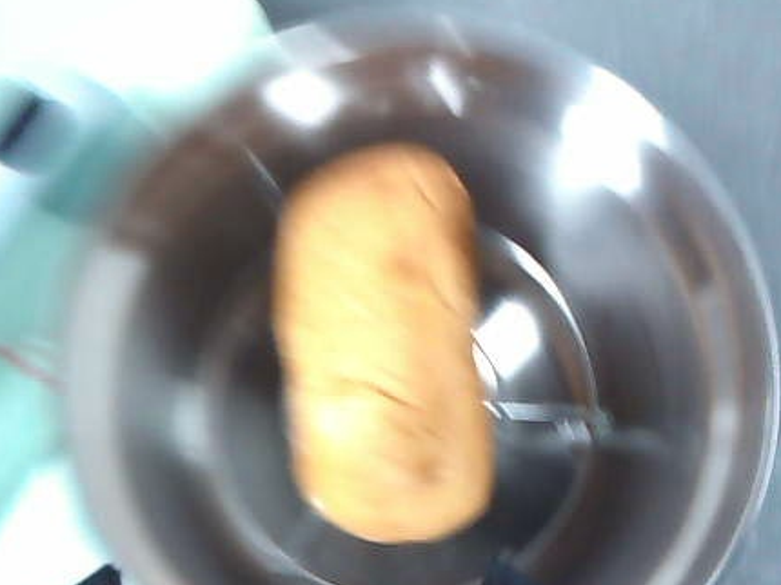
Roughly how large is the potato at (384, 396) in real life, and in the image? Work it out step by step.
Real size ≈ 9.4 cm
Edges: (363, 150), (397, 542)
Size in pixels = sqrt((397 - 363)^2 + (542 - 150)^2) = 393 px
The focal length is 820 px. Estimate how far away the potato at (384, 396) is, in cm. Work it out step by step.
Depth = focal length * real size / size in pixels = 820 * 9.4 / 393 = 19.6 cm
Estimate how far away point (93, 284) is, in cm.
18.9
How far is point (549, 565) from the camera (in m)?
0.202
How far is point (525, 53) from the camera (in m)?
0.181
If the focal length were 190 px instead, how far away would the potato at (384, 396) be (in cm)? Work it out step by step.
Depth = focal length * real size / size in pixels = 190 * 9.4 / 393 = 4.5 cm
